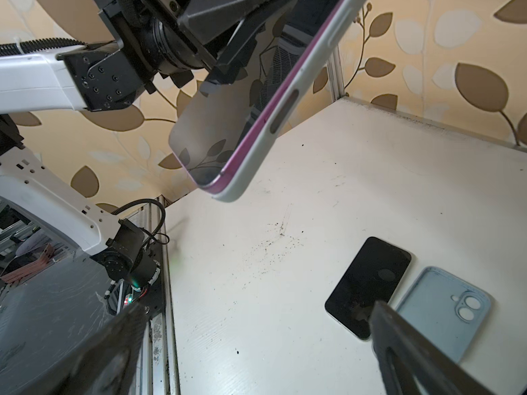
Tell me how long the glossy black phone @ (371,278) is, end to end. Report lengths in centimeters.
It's about 14 centimeters long.
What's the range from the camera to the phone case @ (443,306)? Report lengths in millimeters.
The camera is 301 millimeters from the phone case @ (443,306).
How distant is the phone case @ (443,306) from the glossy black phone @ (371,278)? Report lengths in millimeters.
roughly 88 millimeters
